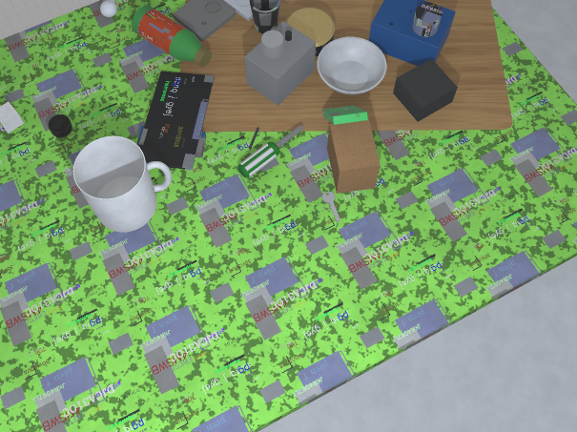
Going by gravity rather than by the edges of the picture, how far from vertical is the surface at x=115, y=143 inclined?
1 deg

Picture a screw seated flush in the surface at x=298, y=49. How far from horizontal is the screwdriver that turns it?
90 deg

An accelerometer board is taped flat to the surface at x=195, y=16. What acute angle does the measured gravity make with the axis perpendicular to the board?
0 deg

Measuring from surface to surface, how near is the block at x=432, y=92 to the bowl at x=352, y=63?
20 millimeters

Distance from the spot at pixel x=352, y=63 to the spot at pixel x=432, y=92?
151 millimeters

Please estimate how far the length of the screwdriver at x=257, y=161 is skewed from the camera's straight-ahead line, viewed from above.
48 deg

